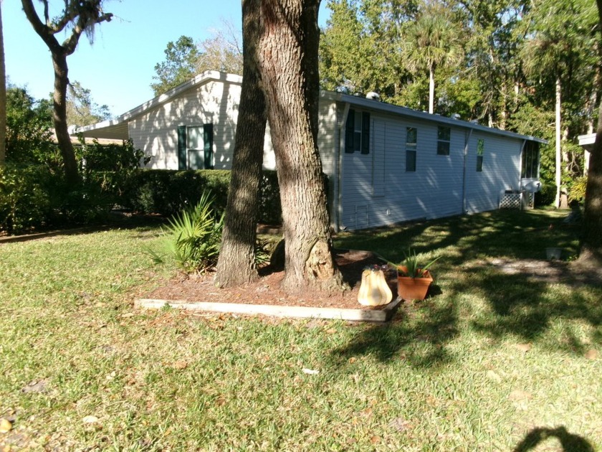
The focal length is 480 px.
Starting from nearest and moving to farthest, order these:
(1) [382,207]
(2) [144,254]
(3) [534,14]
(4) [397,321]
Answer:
1. (4) [397,321]
2. (2) [144,254]
3. (1) [382,207]
4. (3) [534,14]

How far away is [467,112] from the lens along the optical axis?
29.7 meters

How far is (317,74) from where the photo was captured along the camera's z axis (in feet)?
17.0

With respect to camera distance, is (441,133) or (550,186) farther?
(550,186)

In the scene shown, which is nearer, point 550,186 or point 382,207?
point 382,207

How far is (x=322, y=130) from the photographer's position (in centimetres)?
1102

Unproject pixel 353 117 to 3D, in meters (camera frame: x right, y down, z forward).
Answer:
(1.24, -2.57, 11.28)

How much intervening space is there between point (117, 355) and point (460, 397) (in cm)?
266

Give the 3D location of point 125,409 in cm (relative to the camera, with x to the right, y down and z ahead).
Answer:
(-114, 118, 308)

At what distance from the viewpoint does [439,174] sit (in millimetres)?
15438

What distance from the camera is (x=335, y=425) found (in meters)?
2.91

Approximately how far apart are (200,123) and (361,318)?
1057 centimetres

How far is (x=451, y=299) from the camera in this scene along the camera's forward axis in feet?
17.7

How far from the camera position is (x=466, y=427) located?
2.89m

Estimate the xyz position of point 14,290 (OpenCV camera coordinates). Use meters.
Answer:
(-3.43, 0.78, 5.72)

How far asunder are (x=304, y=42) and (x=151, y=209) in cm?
1007

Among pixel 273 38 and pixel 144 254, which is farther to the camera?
pixel 144 254

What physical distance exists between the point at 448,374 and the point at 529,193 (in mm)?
19362

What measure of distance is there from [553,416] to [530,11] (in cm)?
2657

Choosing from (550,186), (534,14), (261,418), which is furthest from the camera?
(550,186)

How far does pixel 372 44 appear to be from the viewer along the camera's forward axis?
30.1 m

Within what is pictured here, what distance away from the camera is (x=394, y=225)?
1289cm

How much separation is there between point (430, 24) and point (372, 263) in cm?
2059
